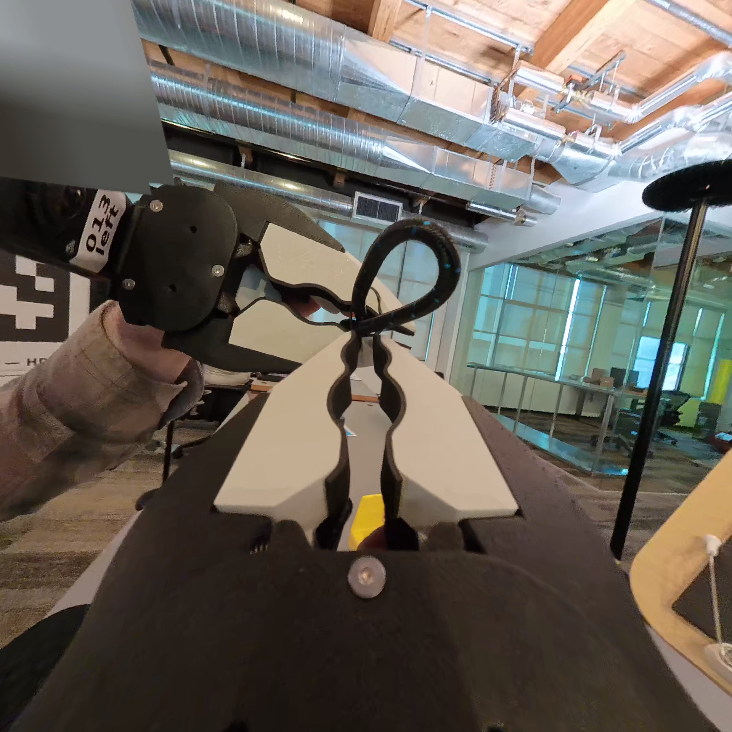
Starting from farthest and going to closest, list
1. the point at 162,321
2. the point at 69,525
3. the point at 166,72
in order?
the point at 166,72 > the point at 69,525 > the point at 162,321

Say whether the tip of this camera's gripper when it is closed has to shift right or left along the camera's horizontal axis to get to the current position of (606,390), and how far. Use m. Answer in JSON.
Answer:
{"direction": "right", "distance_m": 2.686}

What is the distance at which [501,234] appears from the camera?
447.7 centimetres

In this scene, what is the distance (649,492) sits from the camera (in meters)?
2.93

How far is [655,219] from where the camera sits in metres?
2.59

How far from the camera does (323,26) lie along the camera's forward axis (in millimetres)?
1996

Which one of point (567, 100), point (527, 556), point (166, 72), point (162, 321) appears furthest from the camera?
point (166, 72)

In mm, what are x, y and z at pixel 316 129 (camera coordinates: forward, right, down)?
(2770, -449, -2133)

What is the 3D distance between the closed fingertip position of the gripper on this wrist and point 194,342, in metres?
0.09

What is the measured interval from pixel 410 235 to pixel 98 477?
251.5cm

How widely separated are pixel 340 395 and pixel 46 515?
7.191 feet

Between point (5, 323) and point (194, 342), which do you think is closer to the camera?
point (194, 342)

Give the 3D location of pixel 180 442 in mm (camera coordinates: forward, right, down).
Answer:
(2449, -1482, 610)

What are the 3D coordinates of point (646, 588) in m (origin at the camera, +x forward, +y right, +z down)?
(0.258, 0.235, 0.187)

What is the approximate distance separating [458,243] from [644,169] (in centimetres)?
249.5

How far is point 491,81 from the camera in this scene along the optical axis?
2.71 metres

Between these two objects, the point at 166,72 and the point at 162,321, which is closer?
the point at 162,321

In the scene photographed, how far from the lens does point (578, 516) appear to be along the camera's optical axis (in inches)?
2.47

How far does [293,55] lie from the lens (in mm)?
2055

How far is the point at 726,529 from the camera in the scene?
25.6 centimetres

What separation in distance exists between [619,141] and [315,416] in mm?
3645

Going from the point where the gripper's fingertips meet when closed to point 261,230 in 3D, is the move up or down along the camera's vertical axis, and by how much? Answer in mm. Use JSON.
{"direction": "up", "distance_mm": 53}

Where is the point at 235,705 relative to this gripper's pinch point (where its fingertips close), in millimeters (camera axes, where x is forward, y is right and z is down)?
(-115, -17, 57)

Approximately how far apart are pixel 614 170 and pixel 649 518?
9.478 ft

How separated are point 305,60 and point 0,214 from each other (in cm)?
286.8

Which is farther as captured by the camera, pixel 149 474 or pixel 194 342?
pixel 149 474

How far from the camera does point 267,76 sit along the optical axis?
2.24m
